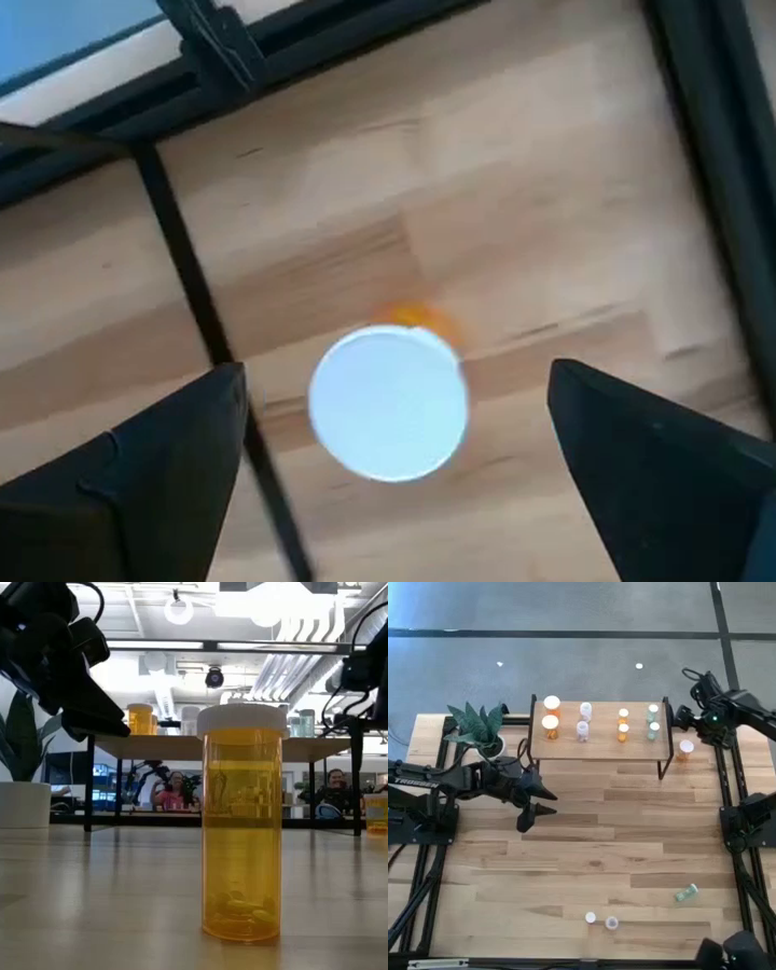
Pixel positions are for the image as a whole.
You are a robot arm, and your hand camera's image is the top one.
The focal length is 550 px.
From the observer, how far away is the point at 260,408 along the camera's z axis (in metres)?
0.234

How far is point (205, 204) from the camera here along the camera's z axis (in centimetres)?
22.4

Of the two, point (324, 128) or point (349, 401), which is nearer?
point (349, 401)

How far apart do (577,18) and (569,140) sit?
0.139 ft

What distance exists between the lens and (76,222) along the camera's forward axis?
0.231 metres

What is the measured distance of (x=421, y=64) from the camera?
208mm

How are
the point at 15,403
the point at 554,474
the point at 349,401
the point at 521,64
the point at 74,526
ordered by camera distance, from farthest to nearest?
1. the point at 15,403
2. the point at 554,474
3. the point at 521,64
4. the point at 349,401
5. the point at 74,526

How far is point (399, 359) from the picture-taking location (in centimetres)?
15.4

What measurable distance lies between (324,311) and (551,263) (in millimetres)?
91

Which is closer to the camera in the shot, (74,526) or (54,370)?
(74,526)

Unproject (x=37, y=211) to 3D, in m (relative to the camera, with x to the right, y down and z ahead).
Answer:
(-0.158, -0.035, 0.233)

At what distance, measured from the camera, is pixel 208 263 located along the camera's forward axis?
0.747 feet

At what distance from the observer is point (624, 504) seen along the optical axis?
85 millimetres

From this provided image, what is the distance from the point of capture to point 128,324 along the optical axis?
0.235 meters

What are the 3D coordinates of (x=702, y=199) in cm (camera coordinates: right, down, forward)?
(11.3, -3.2, 20.2)

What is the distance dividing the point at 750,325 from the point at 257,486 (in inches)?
8.00

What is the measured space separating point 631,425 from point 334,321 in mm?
155
